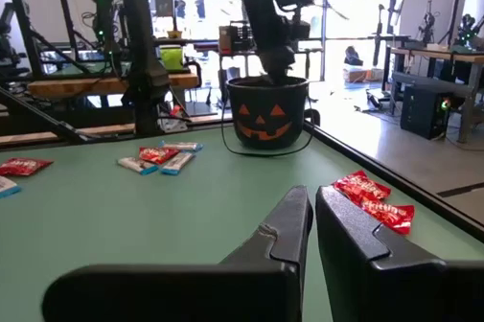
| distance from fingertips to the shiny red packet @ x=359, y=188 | 342 millimetres |
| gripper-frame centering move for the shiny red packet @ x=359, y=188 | right 89 millimetres, down 147 millimetres |
